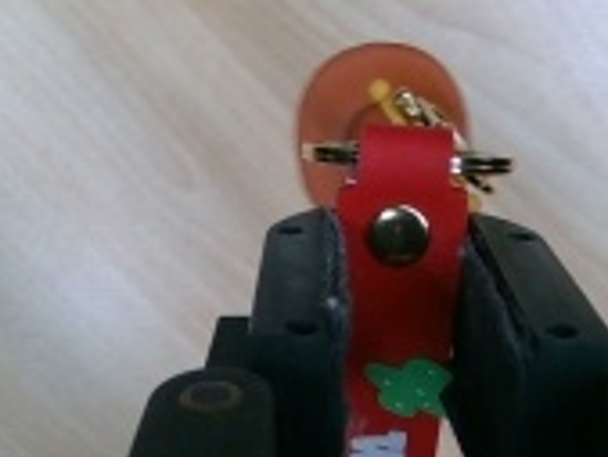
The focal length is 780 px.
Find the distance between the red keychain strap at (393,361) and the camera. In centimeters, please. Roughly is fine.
10
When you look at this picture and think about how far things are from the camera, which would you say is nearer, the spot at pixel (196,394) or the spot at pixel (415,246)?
spot at pixel (196,394)
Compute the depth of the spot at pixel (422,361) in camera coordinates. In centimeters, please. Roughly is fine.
10
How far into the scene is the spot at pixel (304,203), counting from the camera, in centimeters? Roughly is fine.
31
